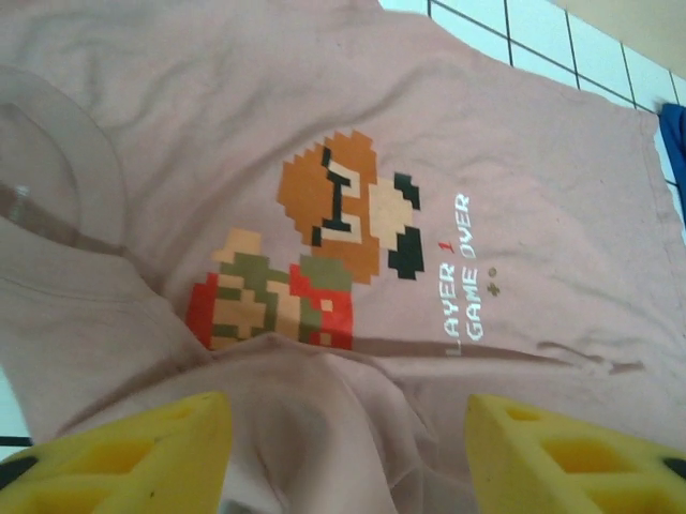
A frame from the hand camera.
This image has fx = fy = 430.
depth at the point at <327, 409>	20 cm
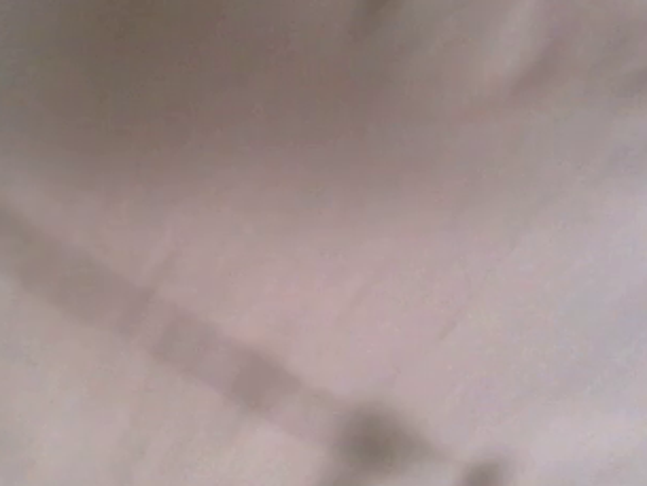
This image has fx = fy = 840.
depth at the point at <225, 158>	20 cm
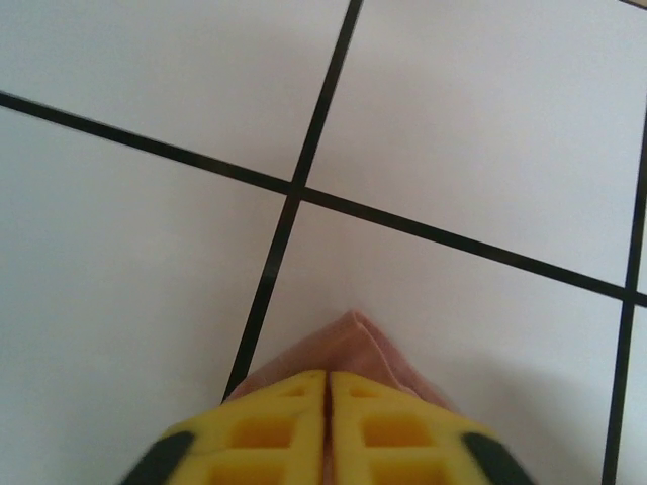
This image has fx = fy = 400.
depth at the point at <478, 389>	10 cm
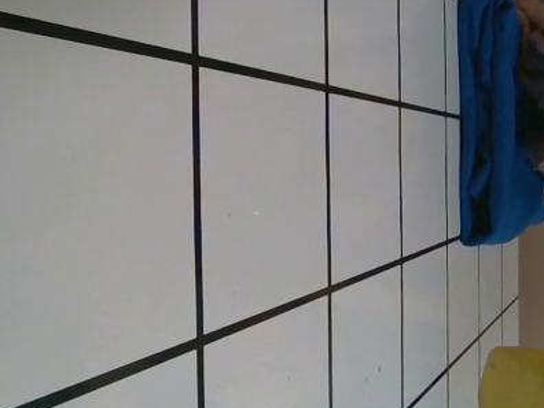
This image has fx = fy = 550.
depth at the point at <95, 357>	15 cm
